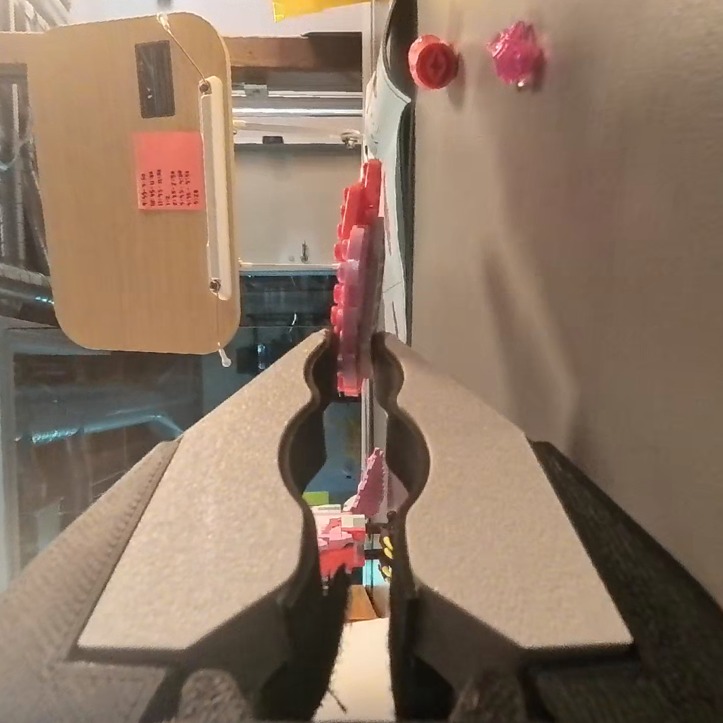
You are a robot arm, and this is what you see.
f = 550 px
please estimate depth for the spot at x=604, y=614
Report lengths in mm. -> About 66 millimeters from the camera.
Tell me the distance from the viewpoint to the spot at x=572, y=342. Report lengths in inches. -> It's roughly 4.4 inches from the lens.
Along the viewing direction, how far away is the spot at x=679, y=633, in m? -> About 0.064 meters from the camera.
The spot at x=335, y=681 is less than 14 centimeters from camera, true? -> No.
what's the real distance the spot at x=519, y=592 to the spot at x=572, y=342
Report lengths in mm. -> About 59 millimeters, straight-line.
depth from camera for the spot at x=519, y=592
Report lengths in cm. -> About 6.9 centimeters from the camera.
